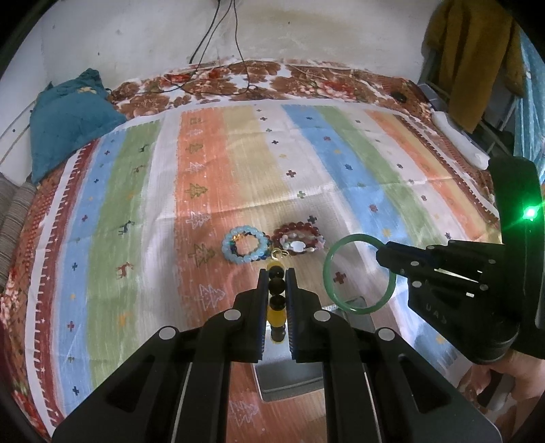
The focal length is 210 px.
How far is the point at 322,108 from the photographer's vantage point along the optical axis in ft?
2.046

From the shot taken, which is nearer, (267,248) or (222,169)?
(267,248)

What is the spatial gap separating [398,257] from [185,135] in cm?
51.5

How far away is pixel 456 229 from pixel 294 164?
44.5 cm

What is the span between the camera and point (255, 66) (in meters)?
0.694

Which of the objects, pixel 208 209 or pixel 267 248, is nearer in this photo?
pixel 267 248

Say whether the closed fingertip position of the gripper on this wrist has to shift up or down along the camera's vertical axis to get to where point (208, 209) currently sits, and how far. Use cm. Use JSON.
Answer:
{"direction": "up", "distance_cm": 6.2}

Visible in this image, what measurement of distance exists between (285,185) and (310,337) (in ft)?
1.139

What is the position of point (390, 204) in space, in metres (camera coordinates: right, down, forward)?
(0.243, -0.044, 0.398)

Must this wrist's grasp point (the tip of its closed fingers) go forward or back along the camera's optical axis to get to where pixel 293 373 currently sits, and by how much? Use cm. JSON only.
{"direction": "forward", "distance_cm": 8.3}

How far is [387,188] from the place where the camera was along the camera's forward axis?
0.425 metres

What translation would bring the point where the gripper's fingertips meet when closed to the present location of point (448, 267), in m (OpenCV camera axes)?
(0.150, 0.002, 0.003)

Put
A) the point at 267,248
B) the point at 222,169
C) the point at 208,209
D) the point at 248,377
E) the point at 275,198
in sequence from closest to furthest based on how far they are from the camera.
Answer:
the point at 248,377
the point at 267,248
the point at 208,209
the point at 275,198
the point at 222,169

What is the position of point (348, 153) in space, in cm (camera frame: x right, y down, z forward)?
(18.0, -17.9, 48.1)

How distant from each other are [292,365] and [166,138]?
54.9 centimetres

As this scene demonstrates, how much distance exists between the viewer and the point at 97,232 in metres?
0.290

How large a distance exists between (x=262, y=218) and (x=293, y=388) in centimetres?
26.4

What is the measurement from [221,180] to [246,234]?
13.0 centimetres

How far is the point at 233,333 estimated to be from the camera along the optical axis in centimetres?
7.1

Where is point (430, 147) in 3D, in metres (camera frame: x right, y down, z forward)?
(0.606, -0.304, 0.617)

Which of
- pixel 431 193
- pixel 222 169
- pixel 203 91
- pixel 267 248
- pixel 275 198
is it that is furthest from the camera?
pixel 203 91

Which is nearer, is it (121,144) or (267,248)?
(267,248)

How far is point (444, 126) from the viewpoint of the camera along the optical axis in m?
0.705

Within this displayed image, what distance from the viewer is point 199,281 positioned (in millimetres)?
270

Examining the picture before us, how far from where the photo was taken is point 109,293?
0.236 metres

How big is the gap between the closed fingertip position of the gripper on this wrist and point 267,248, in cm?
18.7

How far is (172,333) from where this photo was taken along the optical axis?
0.063m
